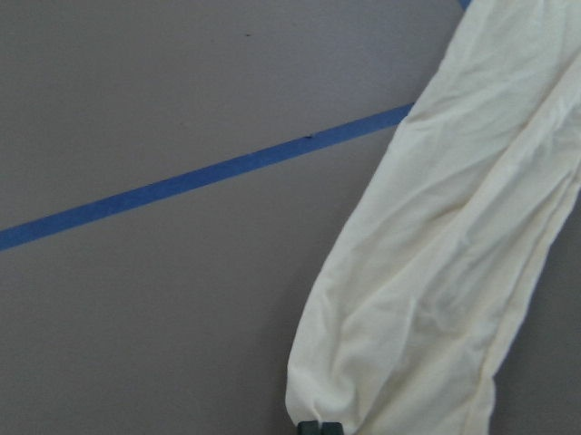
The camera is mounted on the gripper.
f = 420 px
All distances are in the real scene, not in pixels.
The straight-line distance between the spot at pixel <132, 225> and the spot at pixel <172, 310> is 0.046m.
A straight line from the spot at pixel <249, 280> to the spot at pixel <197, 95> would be 0.108m long.
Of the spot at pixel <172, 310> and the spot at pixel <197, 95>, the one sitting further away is the spot at pixel <197, 95>.
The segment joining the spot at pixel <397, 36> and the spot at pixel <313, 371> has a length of 0.202m.
